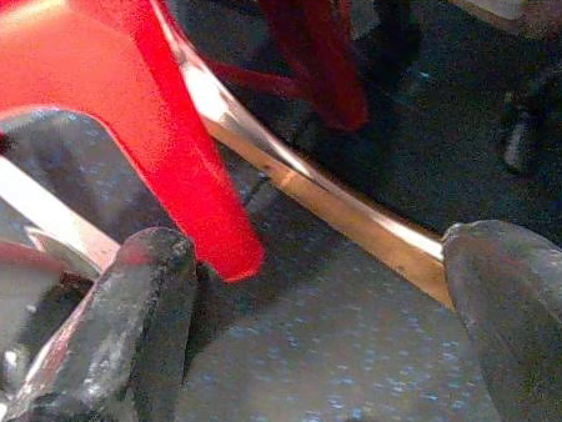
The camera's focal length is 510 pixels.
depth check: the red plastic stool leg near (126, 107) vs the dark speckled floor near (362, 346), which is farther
the dark speckled floor
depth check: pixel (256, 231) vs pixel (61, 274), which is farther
pixel (256, 231)
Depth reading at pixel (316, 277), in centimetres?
~68.0 cm
